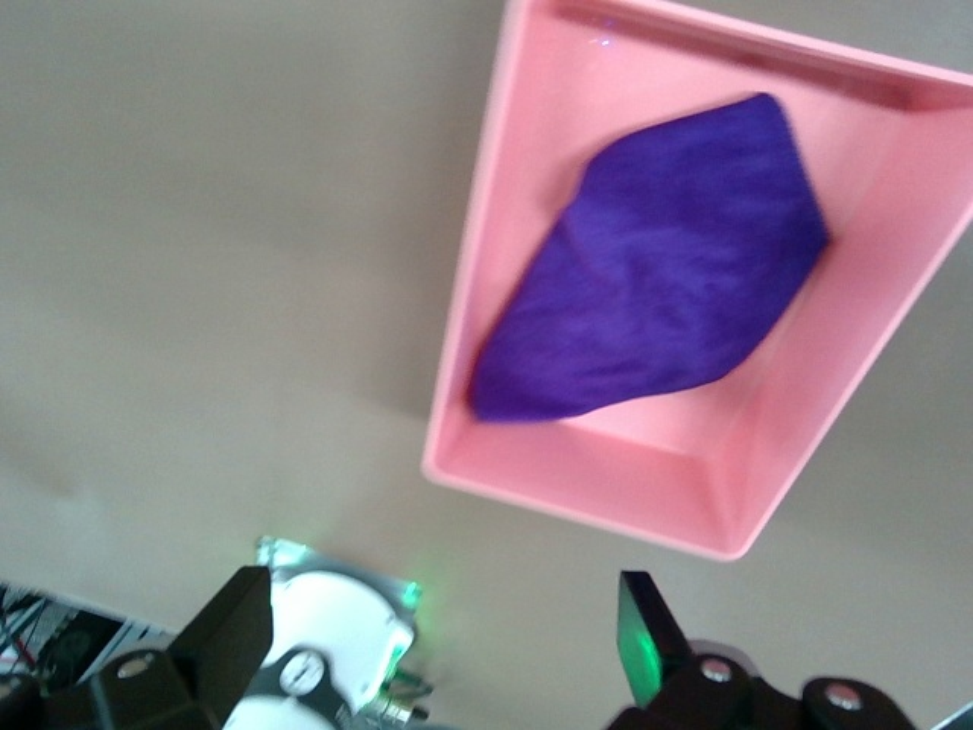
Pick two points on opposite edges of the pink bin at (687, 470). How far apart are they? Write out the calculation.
Physical span ~ 24.4 cm
Opposite edges: (467, 226), (894, 329)
Apparent span = sqrt((894 - 467)**2 + (329 - 226)**2) = 439 px
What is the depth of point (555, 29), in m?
0.360
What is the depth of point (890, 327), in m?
0.323
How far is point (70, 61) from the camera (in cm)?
42.4
